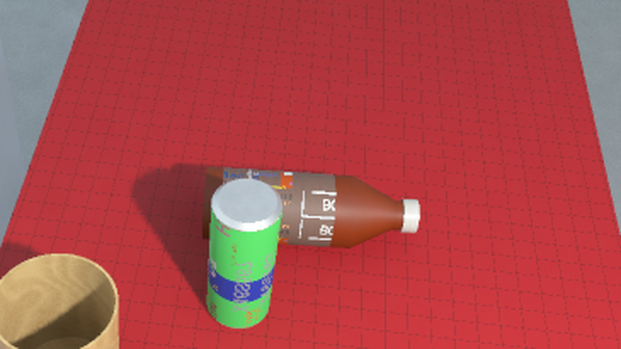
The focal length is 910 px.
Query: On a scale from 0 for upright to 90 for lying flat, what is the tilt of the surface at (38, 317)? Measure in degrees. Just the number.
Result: 2
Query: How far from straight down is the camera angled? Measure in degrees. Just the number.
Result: 44
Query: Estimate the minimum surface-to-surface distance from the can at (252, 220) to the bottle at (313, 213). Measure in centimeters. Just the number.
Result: 2.7
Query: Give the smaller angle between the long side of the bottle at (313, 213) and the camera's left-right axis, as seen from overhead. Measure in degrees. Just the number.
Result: 1
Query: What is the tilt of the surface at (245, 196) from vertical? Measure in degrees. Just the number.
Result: 90
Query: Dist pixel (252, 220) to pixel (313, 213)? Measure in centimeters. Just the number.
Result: 12.7
